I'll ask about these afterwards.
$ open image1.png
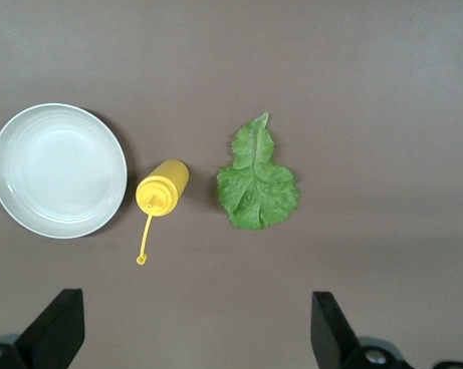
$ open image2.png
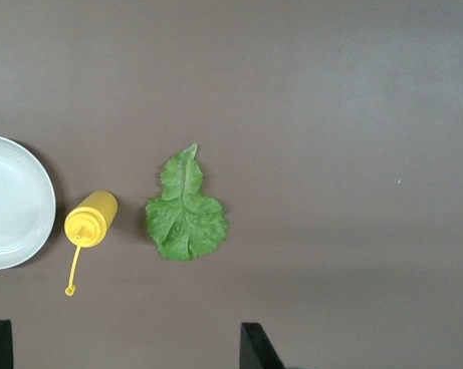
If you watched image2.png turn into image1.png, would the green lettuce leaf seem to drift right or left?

right

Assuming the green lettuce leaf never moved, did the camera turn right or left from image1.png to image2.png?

right

